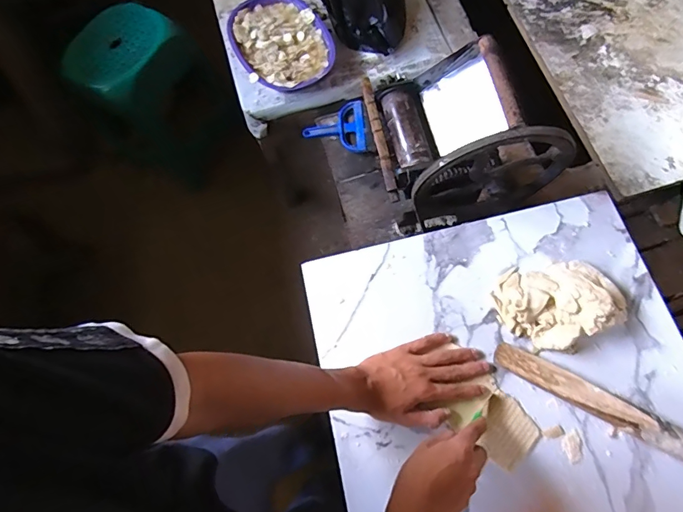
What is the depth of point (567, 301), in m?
0.578
